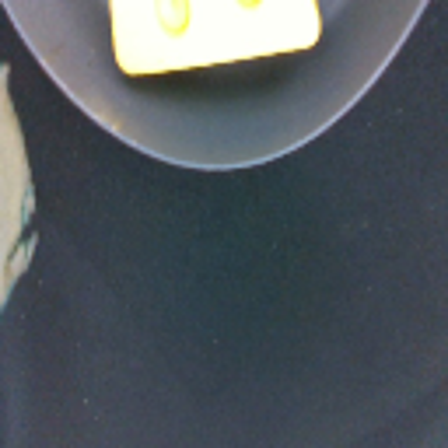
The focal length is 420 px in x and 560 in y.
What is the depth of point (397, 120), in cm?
13.5
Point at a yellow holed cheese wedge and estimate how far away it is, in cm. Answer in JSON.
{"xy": [215, 33], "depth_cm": 10.8}
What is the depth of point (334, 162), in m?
0.138
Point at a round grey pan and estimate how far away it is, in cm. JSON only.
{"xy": [246, 124], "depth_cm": 11.5}
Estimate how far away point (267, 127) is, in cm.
11.4
